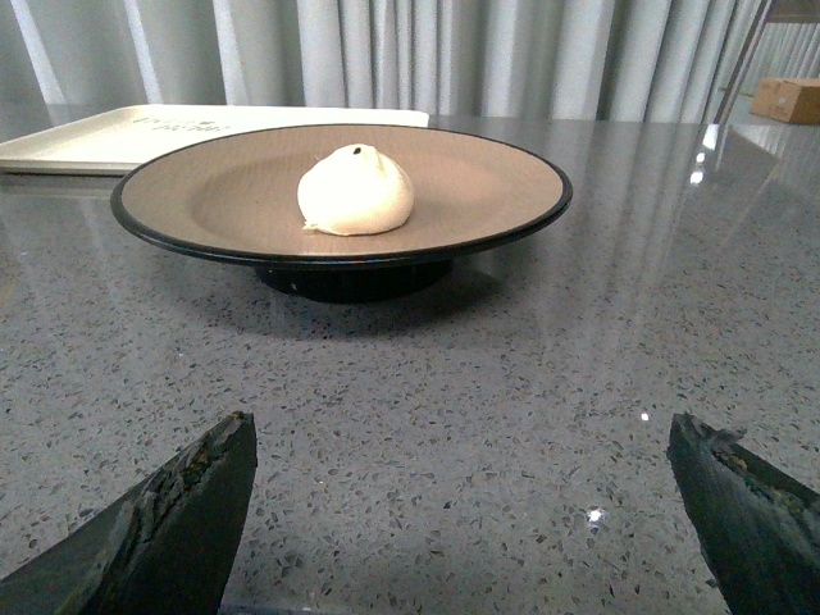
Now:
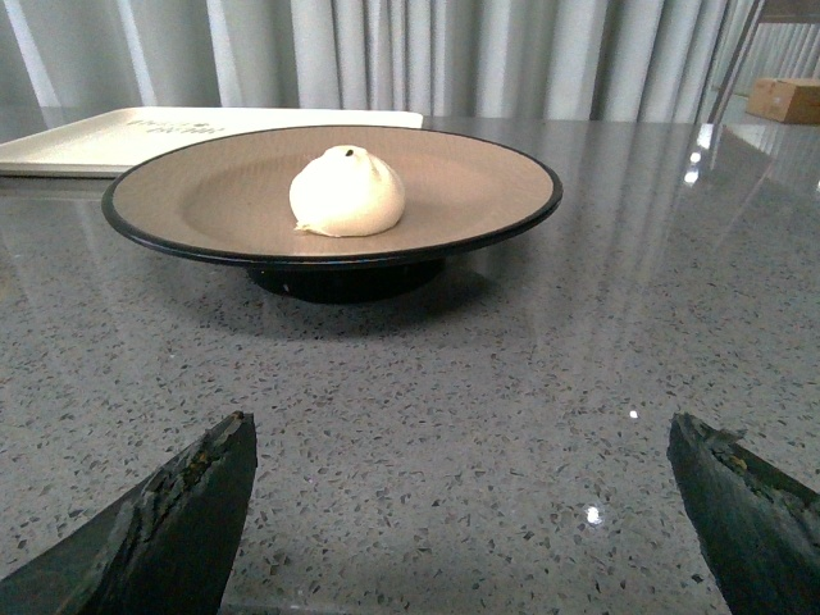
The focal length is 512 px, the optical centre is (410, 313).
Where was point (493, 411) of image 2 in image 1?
[504, 413]
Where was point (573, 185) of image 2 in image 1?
[580, 185]
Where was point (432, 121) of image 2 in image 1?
[438, 120]
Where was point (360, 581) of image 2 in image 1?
[372, 583]
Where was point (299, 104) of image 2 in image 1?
[304, 102]
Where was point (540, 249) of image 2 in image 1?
[547, 249]
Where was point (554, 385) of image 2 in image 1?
[564, 386]
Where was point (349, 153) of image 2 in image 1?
[356, 151]
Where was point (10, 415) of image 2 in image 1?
[20, 413]
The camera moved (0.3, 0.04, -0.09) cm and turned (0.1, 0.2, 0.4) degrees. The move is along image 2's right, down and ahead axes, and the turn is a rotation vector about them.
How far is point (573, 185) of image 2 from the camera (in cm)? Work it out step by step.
Match in image 1: (580, 185)
Lens distortion: small
Without the rotation = (580, 185) rotated by (-0.1, -0.2, -0.4) degrees = (577, 185)
Shift in x = 577 - 573 = 4 px, too small to triangulate
Estimated depth ≈ 41.7 cm
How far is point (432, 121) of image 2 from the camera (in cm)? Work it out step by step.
Match in image 1: (438, 120)
Lens distortion: small
Without the rotation = (438, 120) rotated by (-0.1, -0.2, -0.4) degrees = (435, 121)
Shift in x = 435 - 432 = 3 px, too small to triangulate
Estimated depth ≈ 66.3 cm
